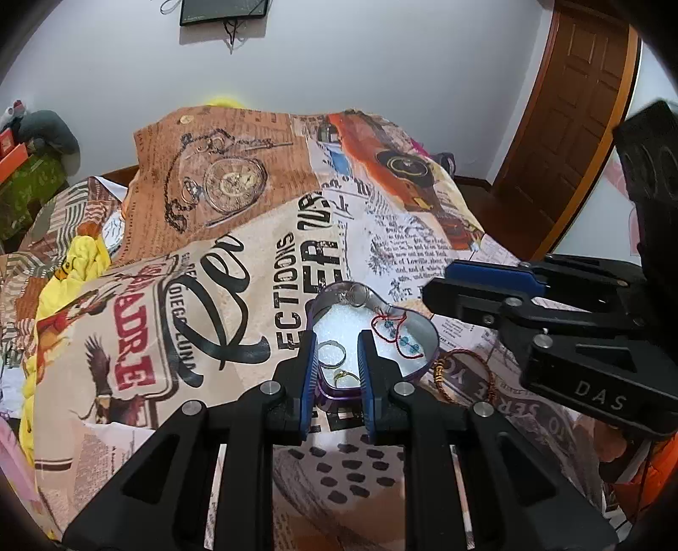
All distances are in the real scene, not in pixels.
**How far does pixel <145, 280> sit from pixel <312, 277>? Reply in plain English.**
Approximately 0.201 metres.

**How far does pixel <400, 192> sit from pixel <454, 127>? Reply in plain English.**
Approximately 1.426 metres.

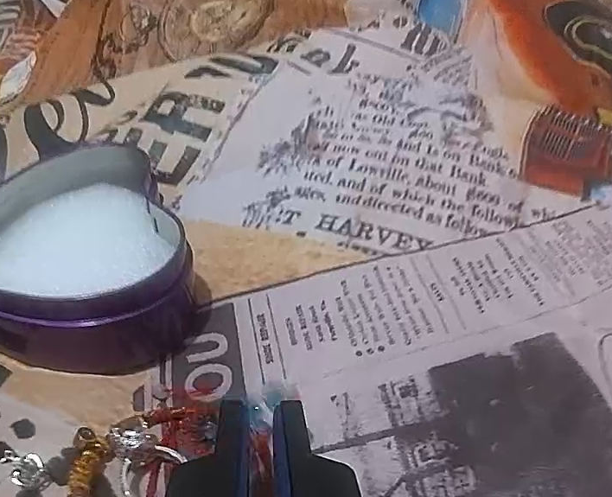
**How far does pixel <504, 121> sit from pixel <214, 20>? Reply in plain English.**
Approximately 0.370 metres.

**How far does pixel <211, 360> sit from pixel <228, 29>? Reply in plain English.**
Approximately 0.437 metres.

